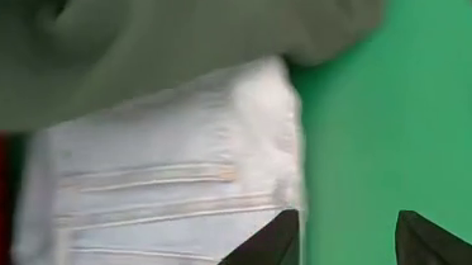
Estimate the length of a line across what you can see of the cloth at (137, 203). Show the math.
True size ~ 26.3 cm
Edges: (15, 245), (301, 149)
Apparent size = sqrt((301 - 15)**2 + (245 - 149)**2) = 302 px
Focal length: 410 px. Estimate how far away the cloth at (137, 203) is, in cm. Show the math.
Depth = focal length * true size / apparent size = 410 * 26.3 / 302 = 35.7 cm
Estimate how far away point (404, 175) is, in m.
0.412
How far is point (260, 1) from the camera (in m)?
0.339
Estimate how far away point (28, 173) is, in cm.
37.1
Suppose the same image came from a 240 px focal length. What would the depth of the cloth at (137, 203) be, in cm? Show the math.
Depth = focal length * true size / apparent size = 240 * 26.3 / 302 = 20.9 cm
